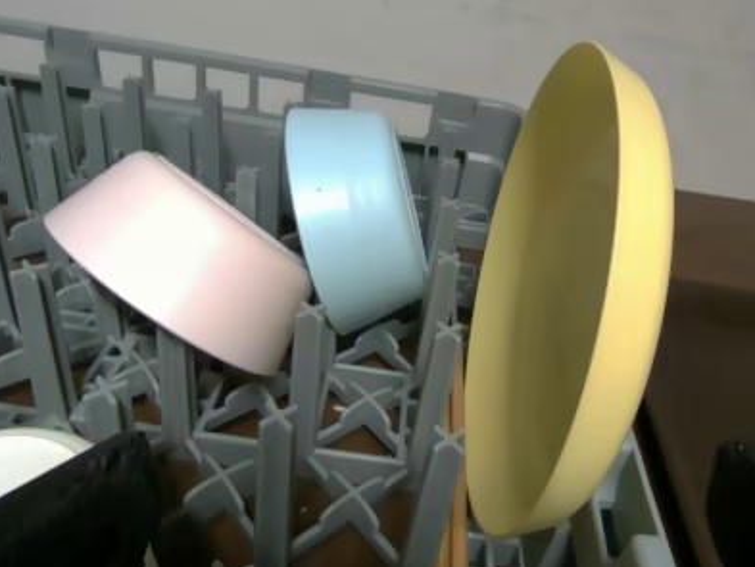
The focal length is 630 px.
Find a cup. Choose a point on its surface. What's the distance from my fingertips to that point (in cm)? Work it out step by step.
Where the fingertips would meet: pixel (421, 469), depth ≈ 9.5 cm
Cup: pixel (352, 197), depth ≈ 27.3 cm
Forward = object depth − fingertip depth = 27.3 − 9.5 = 17.8 cm
Right of the fingertips ≈ -3.2 cm
Down from the fingertips ≈ -5.6 cm
Distance = √(forward² + right² + down²) = √(17.8² + (-3.2)² + (-5.6)²) = 18.9 cm
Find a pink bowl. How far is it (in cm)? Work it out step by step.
Position in the image: (168, 246)
Opposite edges: (146, 314), (225, 202)
Size in the image = √((225 − 146)² + (314 − 202)²) = 137 px
Actual size ≈ 5.4 cm
Distance = focal length × actual size / size in the image = 630 × 5.4 / 137 = 24.8 cm
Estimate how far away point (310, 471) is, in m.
0.271
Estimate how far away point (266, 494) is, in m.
0.204
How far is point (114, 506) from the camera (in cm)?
8.7
